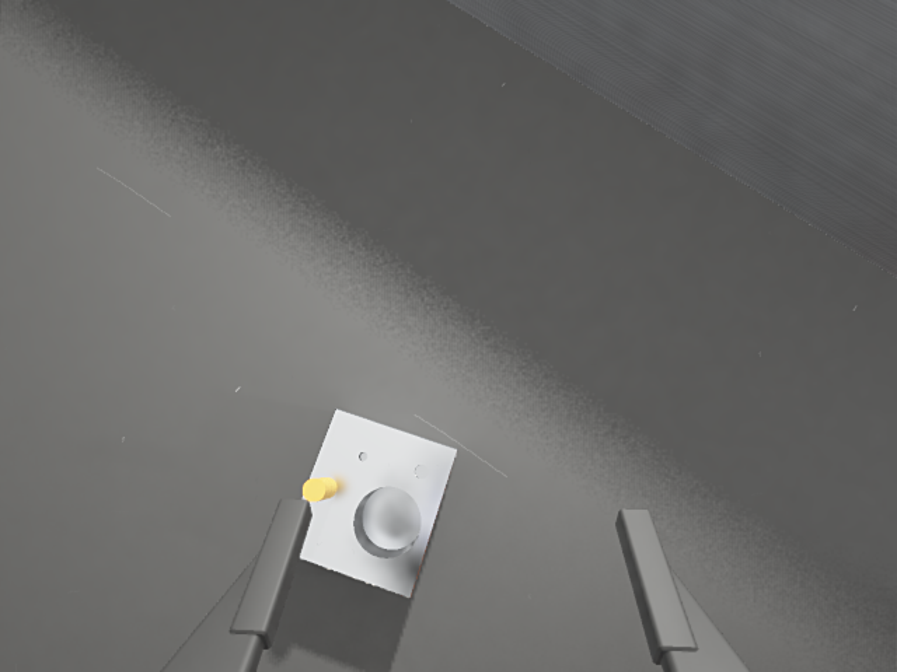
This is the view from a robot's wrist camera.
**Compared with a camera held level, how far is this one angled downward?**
~76°.

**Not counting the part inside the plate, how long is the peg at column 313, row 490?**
~3 cm.

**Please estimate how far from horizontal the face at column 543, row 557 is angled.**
~0°.

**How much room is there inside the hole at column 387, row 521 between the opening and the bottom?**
~3 cm.

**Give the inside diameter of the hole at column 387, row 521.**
~3 cm.

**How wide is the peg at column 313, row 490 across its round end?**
~1 cm.

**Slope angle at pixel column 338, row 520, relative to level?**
~0°.

